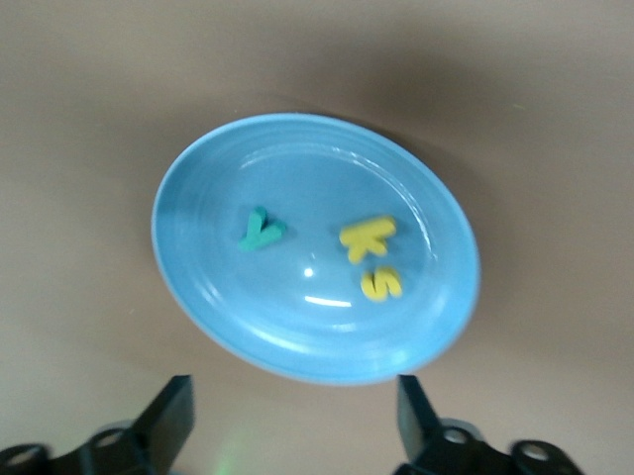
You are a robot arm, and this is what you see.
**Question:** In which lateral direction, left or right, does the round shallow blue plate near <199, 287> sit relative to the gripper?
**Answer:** left

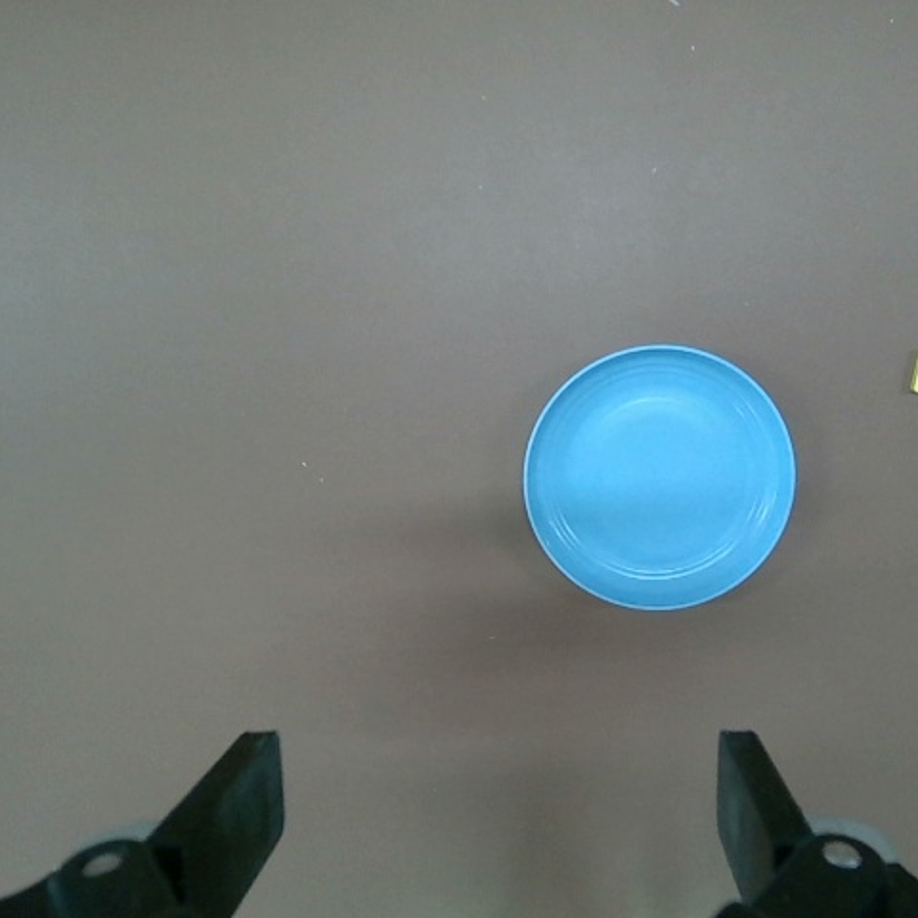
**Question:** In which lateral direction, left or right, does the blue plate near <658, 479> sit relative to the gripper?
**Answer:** right

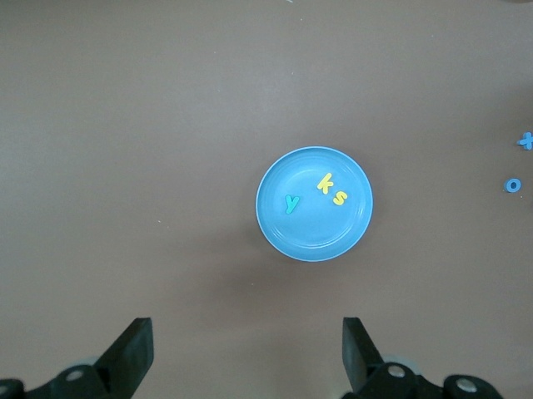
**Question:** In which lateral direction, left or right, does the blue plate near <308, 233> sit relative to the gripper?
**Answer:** right

